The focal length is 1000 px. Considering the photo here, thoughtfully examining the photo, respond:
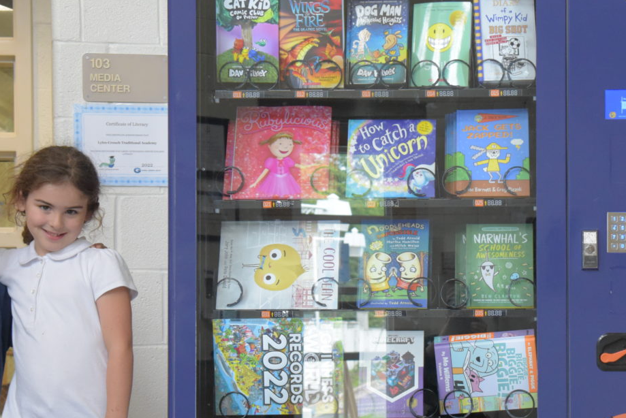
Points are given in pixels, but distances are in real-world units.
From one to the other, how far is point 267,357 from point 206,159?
0.52 m

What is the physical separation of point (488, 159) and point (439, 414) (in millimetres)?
659

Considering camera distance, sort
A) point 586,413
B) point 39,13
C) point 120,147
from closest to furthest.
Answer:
point 586,413 → point 120,147 → point 39,13

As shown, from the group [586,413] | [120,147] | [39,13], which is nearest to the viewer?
[586,413]

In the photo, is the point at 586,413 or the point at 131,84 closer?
the point at 586,413

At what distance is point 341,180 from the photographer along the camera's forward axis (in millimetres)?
2597

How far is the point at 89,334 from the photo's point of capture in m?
2.50

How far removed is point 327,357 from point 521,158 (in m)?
0.70

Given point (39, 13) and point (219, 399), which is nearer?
point (219, 399)

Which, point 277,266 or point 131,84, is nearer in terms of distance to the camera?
point 277,266

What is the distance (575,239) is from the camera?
2358 millimetres

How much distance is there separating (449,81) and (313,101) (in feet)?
1.15

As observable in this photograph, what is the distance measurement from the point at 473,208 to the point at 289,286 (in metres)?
0.51

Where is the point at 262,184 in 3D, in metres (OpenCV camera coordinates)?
(-0.13, -0.06, 2.61)

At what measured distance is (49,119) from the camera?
152 inches

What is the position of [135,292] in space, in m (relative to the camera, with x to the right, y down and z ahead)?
(-0.44, 0.21, 2.56)

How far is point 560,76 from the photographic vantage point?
2397mm

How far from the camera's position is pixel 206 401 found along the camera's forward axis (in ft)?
8.05

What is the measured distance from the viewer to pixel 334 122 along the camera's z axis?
267 centimetres

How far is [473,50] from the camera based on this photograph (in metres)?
2.58

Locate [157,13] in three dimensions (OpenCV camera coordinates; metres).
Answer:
(-0.46, -0.59, 3.12)

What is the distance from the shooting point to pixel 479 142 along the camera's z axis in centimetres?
255

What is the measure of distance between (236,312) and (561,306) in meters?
0.80
